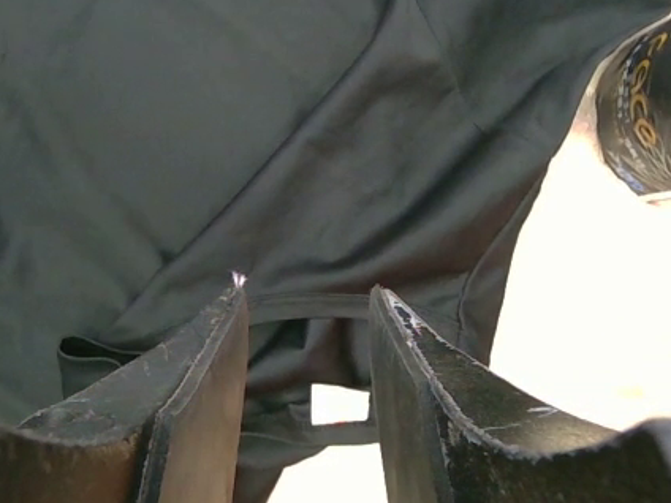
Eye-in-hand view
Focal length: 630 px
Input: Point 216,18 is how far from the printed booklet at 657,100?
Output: They're about 22.4cm apart.
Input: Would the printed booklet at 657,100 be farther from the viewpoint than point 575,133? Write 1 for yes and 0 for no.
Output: 0
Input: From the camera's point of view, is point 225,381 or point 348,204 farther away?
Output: Point 348,204, by depth.
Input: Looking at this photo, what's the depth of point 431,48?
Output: 32.3cm.
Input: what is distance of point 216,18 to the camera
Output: It's roughly 33.3cm from the lens.
